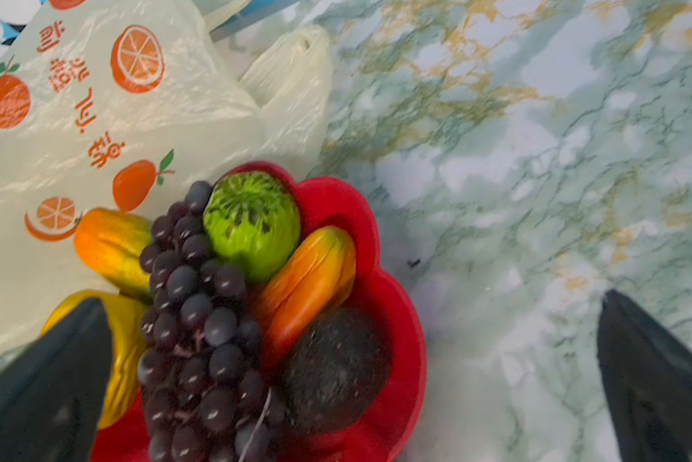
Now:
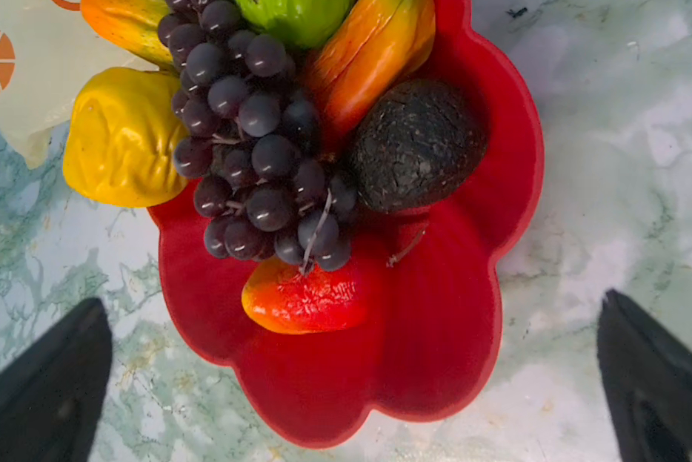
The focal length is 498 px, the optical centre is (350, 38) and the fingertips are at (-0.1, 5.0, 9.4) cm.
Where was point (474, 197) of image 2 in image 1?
[379, 417]
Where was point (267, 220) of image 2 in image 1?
[216, 419]
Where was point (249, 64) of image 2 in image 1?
[216, 286]
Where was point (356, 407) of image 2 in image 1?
out of view
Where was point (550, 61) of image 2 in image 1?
[435, 301]
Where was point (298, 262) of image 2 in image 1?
out of view
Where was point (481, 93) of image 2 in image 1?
[386, 322]
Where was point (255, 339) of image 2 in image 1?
out of view
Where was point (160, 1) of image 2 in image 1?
[144, 233]
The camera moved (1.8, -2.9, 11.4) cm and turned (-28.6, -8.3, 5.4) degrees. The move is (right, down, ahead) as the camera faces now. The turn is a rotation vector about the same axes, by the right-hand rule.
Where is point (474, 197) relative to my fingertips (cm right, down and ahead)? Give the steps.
Same point in image 1: (379, 417)
Lens distortion: small, but non-square pixels can throw off triangulation
Depth ≈ 23.0 cm
Right of the camera ≈ 5.7 cm
Down from the camera ≈ 6.9 cm
Offset = (right, down, depth) − fingertips = (5.7, 6.9, 23.0) − (-0.1, 5.0, 9.4) = (5.8, 1.9, 13.6) cm
Between the fingers? no
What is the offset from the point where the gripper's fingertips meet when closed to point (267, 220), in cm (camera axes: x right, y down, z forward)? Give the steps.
Same point in image 1: (216, 419)
Lens distortion: small, but non-square pixels can throw off triangulation
Depth ≈ 20.7 cm
Right of the camera ≈ -3.5 cm
Down from the camera ≈ 7.1 cm
Offset = (right, down, depth) − fingertips = (-3.5, 7.1, 20.7) − (-0.1, 5.0, 9.4) = (-3.4, 2.1, 11.3) cm
Between the fingers? no
